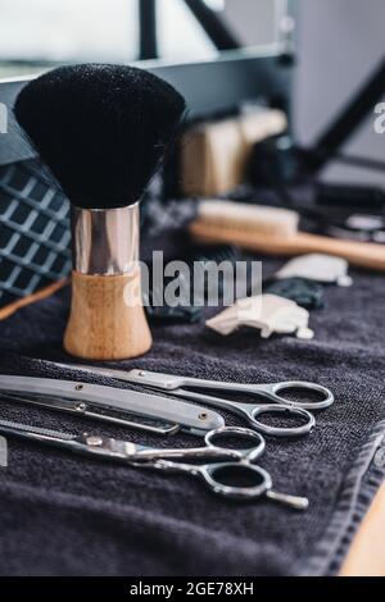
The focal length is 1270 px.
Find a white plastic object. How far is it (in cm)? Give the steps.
Pixel: (263, 317)
Endpoints: (207, 320), (308, 318)
Apparent size = sqrt((308 - 207)^2 + (320 - 318)^2) = 101 px
Actual size: about 5.6 cm
Depth = focal length * actual size / apparent size = 1270 * 5.6 / 101 = 70.4 cm
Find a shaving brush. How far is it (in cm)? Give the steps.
Pixel: (102, 190)
Endpoints: (96, 64), (109, 359)
Apparent size = sqrt((109 - 96)^2 + (359 - 64)^2) = 295 px
Actual size: about 14.4 cm
Depth = focal length * actual size / apparent size = 1270 * 14.4 / 295 = 62.0 cm
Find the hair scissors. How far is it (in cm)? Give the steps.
Pixel: (230, 404)
Endpoints: (68, 368), (327, 406)
Apparent size = sqrt((327 - 68)^2 + (406 - 368)^2) = 262 px
Actual size: about 12.6 cm
Depth = focal length * actual size / apparent size = 1270 * 12.6 / 262 = 61.1 cm
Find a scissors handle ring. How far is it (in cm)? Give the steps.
Pixel: (236, 489)
Endpoints: (200, 474), (271, 486)
Apparent size = sqrt((271 - 200)^2 + (486 - 474)^2) = 72 px
Actual size: about 3.0 cm
Depth = focal length * actual size / apparent size = 1270 * 3.0 / 72 = 52.9 cm
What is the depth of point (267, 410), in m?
0.595
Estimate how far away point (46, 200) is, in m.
0.777
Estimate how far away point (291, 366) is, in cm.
65.1
